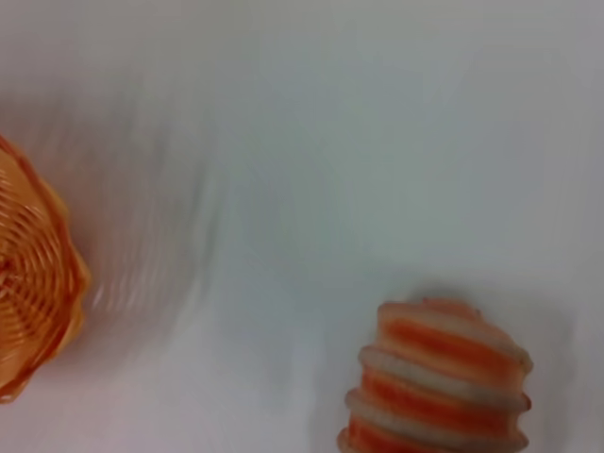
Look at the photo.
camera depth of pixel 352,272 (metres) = 0.236
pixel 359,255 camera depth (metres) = 0.236
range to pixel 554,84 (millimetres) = 226
